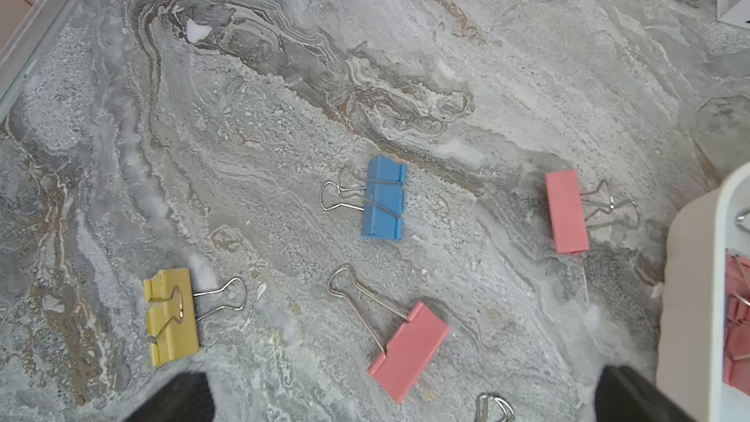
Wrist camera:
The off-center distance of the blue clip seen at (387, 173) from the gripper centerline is 0.4 inches left.
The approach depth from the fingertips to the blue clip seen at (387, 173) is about 7.1 inches.
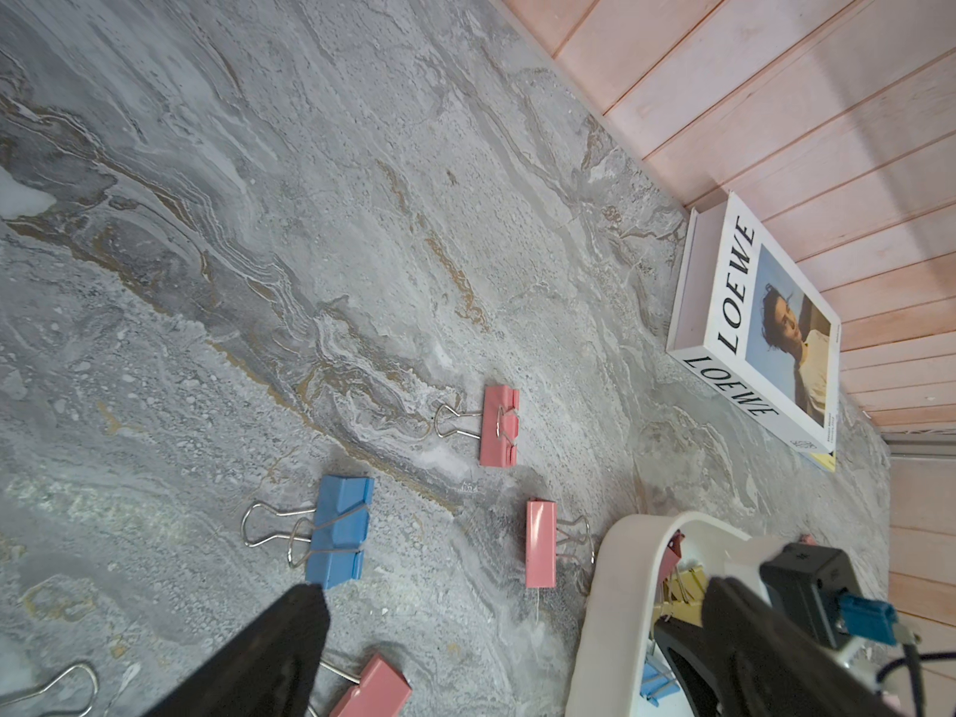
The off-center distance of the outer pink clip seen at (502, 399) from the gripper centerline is 0.3 inches left.
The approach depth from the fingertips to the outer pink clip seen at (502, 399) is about 6.5 inches.
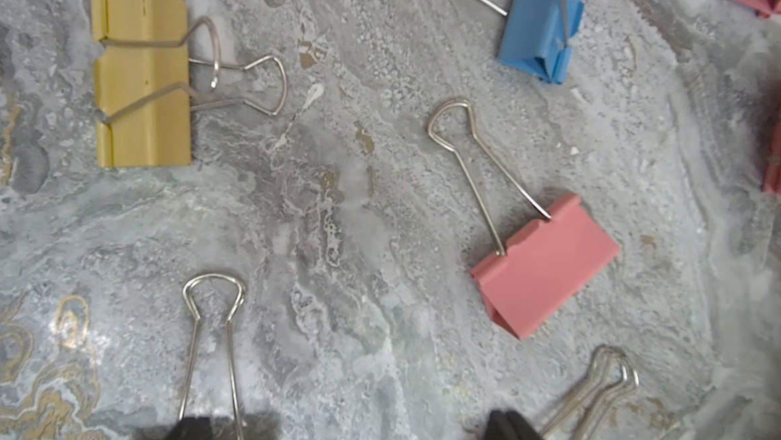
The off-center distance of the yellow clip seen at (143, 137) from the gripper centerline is 2.3 inches left.
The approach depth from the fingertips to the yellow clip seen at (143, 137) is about 2.3 inches.
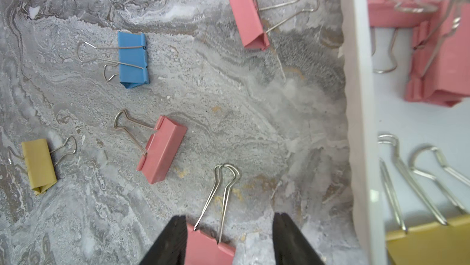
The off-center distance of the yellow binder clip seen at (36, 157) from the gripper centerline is 7.9 inches left.
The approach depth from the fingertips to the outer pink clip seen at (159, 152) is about 2.9 inches.
